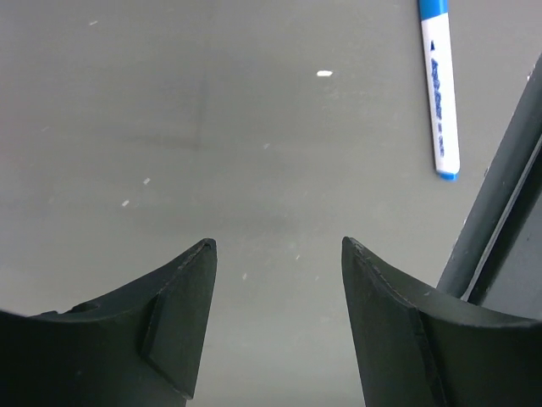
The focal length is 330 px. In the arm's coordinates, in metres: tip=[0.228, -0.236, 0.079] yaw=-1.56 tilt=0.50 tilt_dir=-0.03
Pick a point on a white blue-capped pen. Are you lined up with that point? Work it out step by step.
White blue-capped pen: at (437, 20)
Where the gripper would land: (276, 196)
Error right in the image: about 0.083 m
Error up in the image: about 0.097 m
Image right, in the arm's axes = (cos(yaw), sin(yaw)) = (cos(-1.56), sin(-1.56)) = (0.011, -1.000)
Image up, in the arm's axes = (-sin(yaw), cos(yaw)) = (1.000, 0.011)
Move = error right * image right + error up * image up = 0.083 * (0.011, -1.000) + 0.097 * (1.000, 0.011) = (0.098, -0.082) m
New position = tip + move = (0.228, -0.236) + (0.098, -0.082) = (0.326, -0.318) m
Length of the move = sqrt(0.098^2 + (-0.082)^2) = 0.128 m
Lined up (within 0.02 m)? 0.128 >= 0.02, so no
